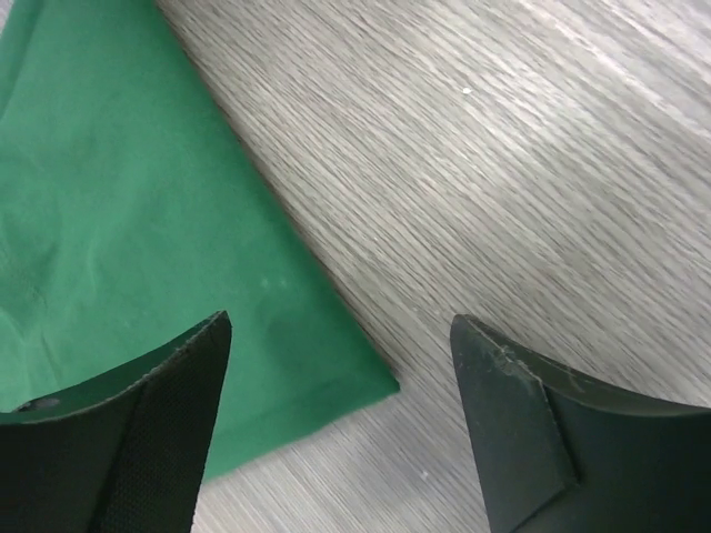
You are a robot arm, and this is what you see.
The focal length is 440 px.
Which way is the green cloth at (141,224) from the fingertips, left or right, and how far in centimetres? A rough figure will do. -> left: 10
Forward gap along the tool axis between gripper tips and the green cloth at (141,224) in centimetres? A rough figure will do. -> 7
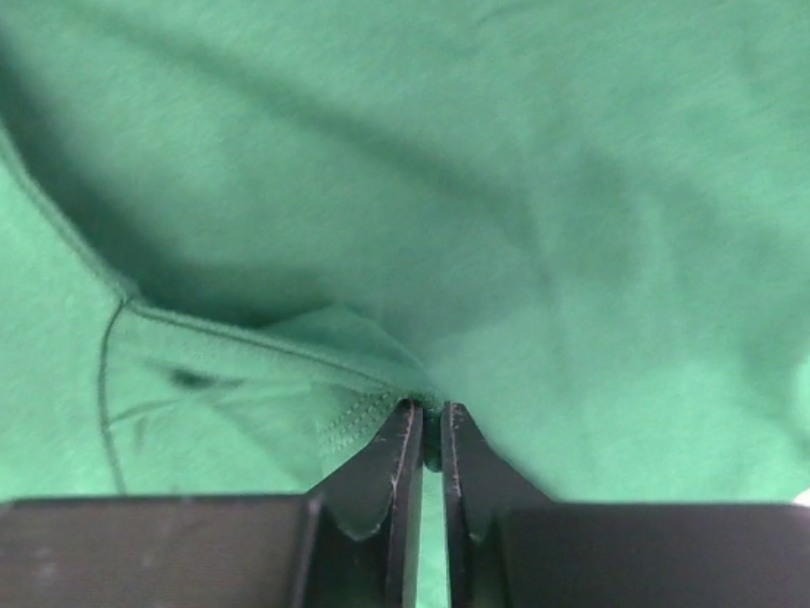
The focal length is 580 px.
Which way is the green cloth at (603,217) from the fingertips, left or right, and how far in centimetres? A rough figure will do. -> right: 5
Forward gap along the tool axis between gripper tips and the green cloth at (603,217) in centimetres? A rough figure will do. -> 6
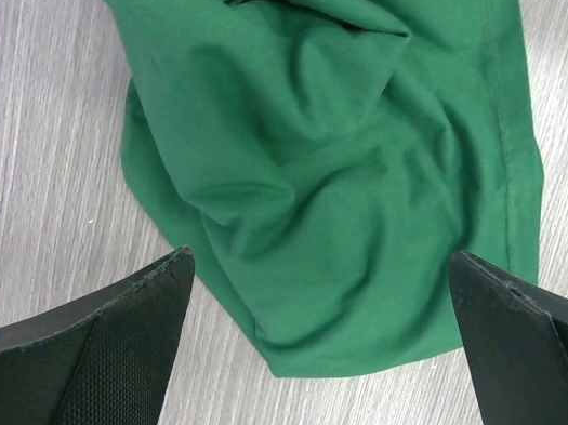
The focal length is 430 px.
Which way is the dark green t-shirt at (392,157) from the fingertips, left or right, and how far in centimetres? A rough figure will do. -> right: 4
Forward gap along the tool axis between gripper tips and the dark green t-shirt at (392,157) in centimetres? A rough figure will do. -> 12
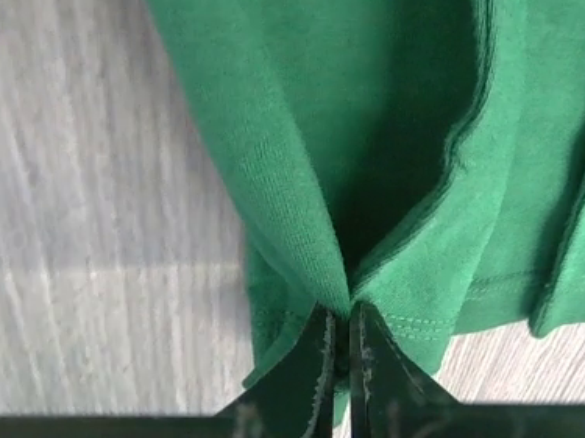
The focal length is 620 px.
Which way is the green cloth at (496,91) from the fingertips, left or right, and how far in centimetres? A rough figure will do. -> right: 3
